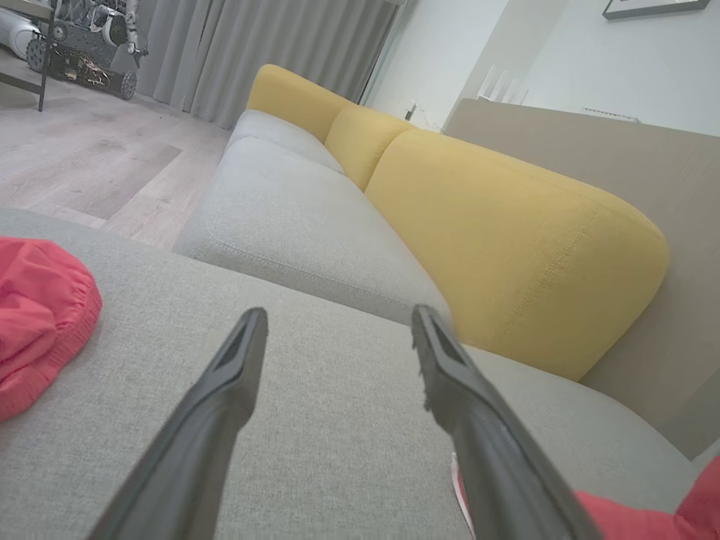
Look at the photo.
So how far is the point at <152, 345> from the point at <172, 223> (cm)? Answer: 116.3 centimetres.
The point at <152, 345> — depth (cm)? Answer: 27.0 centimetres.
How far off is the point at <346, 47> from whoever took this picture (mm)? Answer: 3387 millimetres.
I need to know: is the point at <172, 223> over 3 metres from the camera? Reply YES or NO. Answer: NO.
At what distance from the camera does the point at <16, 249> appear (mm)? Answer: 228 millimetres.
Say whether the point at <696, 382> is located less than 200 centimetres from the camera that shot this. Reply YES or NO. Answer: YES.
